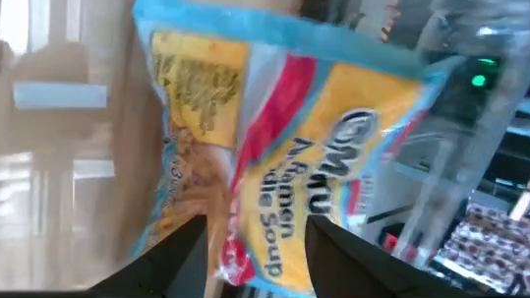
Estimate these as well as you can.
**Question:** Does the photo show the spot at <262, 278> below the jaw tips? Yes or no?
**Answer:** yes

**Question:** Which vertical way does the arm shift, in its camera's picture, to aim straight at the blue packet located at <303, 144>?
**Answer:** up

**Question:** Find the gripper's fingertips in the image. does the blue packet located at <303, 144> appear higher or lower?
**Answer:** higher

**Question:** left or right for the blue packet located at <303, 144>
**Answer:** right

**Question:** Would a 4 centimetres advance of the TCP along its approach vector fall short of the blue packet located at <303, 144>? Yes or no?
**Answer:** no

